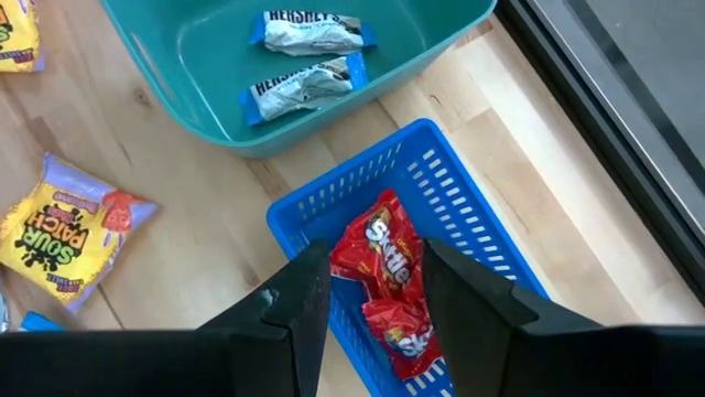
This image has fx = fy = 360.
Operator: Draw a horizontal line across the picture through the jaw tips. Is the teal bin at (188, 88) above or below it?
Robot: Above.
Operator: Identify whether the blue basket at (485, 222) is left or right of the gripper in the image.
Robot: Right.
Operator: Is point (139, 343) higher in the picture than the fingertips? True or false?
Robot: False.
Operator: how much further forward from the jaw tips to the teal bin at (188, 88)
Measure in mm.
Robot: Roughly 162 mm.
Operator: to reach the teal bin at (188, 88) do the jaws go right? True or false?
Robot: False.
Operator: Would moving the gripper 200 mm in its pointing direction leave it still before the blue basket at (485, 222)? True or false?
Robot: False.
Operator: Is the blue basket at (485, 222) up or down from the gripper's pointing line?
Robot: Down.
